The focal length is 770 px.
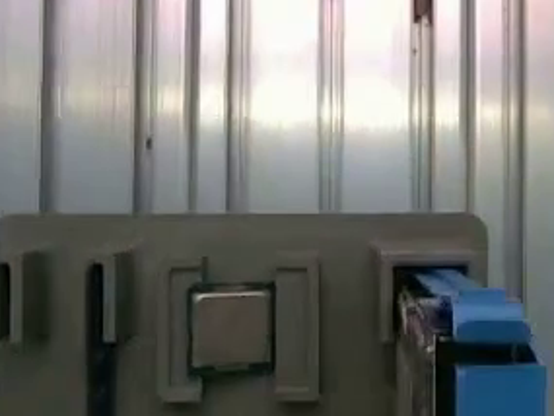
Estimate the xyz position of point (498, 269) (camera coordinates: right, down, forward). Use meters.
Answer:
(0.096, 0.027, 0.327)

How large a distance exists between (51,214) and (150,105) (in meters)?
0.06

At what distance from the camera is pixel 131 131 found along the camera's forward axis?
13.46 inches

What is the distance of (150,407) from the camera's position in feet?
1.08

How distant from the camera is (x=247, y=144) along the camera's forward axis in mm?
337

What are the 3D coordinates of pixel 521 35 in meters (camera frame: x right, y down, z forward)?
(0.108, -0.076, 0.329)

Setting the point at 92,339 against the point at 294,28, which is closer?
the point at 92,339

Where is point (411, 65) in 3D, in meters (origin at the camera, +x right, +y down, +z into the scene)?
(0.059, -0.063, 0.333)

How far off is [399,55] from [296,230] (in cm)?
8.8

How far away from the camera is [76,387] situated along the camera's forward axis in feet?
1.09

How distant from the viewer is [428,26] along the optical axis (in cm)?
33.6

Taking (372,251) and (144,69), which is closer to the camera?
(372,251)

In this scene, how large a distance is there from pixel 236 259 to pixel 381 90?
9.6 cm

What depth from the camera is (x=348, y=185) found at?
33.3cm

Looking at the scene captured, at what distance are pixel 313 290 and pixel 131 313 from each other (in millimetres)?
75

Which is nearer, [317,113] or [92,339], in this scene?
[92,339]

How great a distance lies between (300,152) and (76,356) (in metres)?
0.13

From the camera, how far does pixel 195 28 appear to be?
34.1 centimetres

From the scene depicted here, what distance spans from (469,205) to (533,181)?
0.03m

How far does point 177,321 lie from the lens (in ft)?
1.06

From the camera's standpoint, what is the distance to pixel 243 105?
1.117 ft
